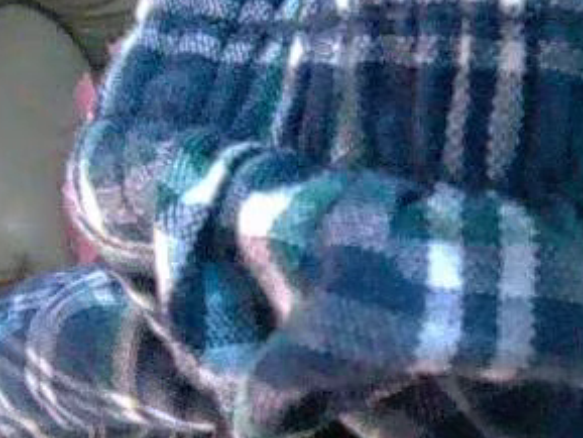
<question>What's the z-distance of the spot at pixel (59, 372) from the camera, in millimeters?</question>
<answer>about 101 mm</answer>
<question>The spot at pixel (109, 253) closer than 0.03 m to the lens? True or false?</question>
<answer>false</answer>
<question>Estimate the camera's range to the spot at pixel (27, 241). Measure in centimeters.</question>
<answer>about 96.1 cm</answer>
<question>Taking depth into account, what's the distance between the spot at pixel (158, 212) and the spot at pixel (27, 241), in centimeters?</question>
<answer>about 93.6 cm</answer>
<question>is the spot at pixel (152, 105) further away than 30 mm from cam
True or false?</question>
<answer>true</answer>
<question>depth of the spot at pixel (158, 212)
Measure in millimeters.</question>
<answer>about 69 mm</answer>
